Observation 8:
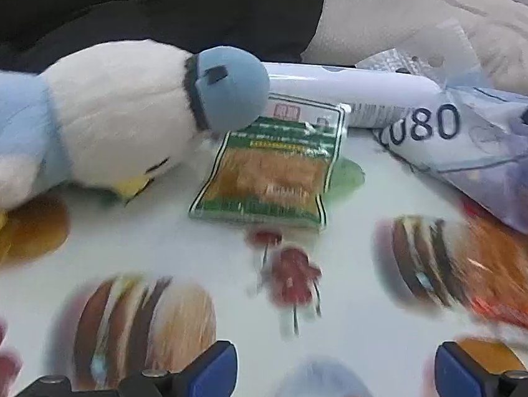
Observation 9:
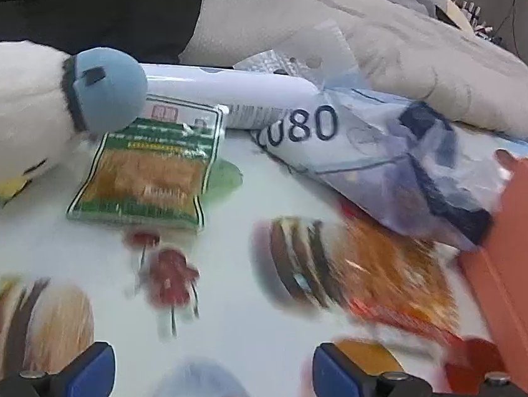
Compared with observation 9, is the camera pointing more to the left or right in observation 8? left
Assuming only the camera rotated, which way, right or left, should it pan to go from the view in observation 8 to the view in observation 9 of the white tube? right
